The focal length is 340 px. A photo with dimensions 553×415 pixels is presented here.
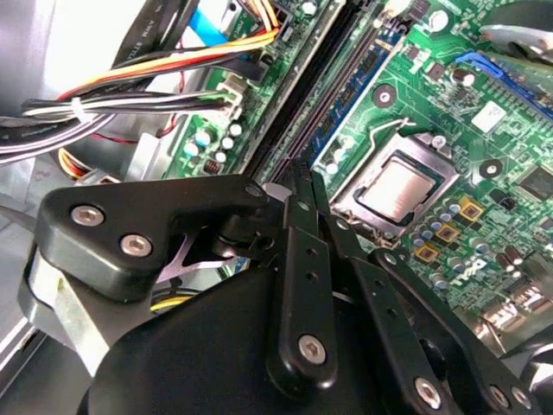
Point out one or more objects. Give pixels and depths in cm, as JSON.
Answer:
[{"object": "motherboard", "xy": [467, 87], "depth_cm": 16.7}, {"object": "processor", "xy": [402, 186], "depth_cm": 19.1}]

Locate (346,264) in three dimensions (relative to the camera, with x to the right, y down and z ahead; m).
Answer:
(0.022, 0.018, 0.105)

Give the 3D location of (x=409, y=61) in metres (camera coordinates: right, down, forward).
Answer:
(0.065, -0.069, 0.163)

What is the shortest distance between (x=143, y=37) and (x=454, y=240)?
0.665 feet

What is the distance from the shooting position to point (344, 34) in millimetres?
155

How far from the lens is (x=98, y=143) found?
211 millimetres

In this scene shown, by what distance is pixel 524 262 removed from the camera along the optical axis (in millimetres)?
217

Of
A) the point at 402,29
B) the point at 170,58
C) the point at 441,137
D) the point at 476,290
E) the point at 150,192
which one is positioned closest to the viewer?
the point at 150,192

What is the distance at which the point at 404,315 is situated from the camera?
89 mm

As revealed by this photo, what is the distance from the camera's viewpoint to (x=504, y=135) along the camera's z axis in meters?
0.179

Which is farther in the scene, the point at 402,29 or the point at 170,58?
the point at 402,29

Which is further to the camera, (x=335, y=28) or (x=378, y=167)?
(x=378, y=167)

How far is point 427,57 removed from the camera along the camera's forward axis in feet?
0.530

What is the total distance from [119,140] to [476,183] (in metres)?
0.211

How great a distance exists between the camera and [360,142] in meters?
0.186

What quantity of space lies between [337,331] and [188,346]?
0.123 ft

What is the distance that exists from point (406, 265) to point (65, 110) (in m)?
0.138

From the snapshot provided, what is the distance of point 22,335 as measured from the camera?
0.164 meters
